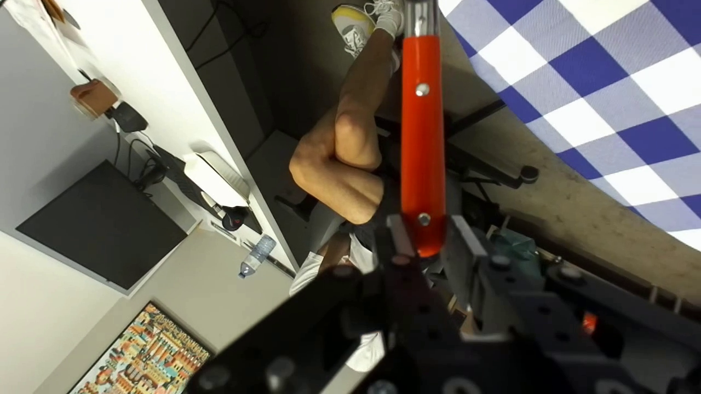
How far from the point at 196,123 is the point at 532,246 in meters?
1.353

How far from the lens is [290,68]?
80.01 inches

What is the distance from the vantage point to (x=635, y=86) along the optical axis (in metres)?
0.311

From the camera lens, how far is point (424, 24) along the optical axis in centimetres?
16.6

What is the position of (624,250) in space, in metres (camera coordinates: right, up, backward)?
(0.984, -0.195, -1.444)

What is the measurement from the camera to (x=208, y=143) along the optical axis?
1.108 m

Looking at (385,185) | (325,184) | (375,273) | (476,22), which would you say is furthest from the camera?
(385,185)

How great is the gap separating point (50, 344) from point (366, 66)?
1.899 meters

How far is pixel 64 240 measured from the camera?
1.437 meters

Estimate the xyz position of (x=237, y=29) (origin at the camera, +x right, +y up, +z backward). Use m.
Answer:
(-0.557, 0.831, -1.998)

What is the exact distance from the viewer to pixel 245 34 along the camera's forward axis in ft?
6.602

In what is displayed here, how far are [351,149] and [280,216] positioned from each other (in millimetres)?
664

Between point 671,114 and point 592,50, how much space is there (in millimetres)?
79

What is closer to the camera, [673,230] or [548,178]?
[673,230]

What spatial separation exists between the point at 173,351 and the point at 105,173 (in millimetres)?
1093

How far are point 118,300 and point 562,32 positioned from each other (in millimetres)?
2437

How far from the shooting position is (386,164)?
4.011 ft

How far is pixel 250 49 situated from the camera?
6.951 ft

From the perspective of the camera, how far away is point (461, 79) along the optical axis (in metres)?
1.425

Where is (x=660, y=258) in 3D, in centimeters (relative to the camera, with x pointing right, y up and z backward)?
(104.8, -20.8, -136.0)

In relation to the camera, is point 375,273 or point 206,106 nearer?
point 375,273

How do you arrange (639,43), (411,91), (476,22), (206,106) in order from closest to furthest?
(411,91)
(639,43)
(476,22)
(206,106)

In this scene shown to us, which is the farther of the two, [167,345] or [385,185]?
[167,345]
